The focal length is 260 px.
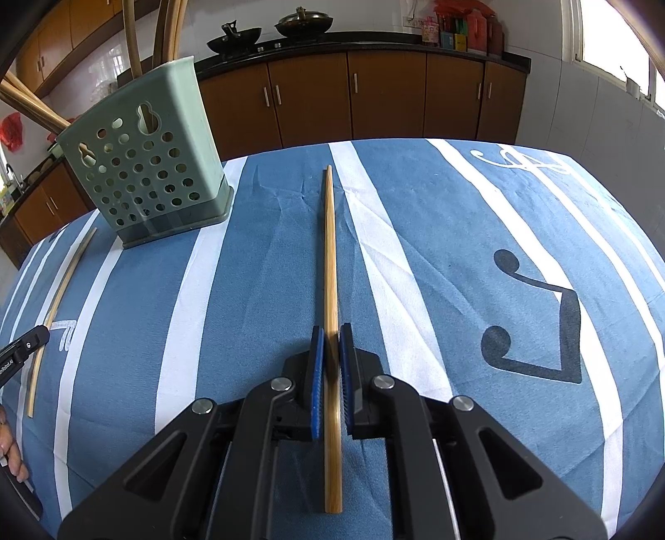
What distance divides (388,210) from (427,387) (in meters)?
0.137

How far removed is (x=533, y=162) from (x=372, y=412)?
1.326 ft

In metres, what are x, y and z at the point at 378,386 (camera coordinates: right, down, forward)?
(0.014, 0.036, 0.072)

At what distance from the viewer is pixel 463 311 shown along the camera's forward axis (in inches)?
5.27

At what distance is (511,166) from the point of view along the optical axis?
0.252 m

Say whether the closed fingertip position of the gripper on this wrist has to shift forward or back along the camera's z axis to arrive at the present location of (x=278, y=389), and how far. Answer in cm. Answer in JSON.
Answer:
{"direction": "back", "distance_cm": 5.8}

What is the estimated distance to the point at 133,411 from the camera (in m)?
0.102

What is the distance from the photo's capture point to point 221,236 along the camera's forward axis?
0.195m

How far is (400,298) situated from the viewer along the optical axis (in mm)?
144

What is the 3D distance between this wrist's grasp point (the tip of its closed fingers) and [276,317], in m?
0.036

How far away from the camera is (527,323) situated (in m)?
0.122

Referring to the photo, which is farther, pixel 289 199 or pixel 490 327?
pixel 289 199

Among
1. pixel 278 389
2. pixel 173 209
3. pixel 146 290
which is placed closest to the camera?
pixel 278 389

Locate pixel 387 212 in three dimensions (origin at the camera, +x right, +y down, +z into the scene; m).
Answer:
(0.044, -0.046, 0.197)

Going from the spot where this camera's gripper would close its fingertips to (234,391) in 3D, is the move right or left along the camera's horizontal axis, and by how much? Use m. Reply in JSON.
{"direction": "left", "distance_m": 0.051}

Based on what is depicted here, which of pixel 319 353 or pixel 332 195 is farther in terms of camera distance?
pixel 332 195

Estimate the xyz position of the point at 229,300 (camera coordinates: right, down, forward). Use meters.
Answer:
(-0.065, 0.019, 0.152)

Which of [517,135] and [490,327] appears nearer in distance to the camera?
[490,327]

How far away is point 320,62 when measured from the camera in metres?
0.915

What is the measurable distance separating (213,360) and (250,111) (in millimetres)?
1299

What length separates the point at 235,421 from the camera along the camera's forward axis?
62mm

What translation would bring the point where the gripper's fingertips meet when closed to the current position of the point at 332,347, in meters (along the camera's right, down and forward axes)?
(-0.001, 0.000, -0.011)

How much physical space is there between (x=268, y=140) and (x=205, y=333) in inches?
51.56

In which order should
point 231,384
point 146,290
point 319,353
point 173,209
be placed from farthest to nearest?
point 173,209, point 146,290, point 231,384, point 319,353

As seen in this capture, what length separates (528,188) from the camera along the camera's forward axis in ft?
0.717

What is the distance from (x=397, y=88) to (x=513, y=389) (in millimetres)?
1388
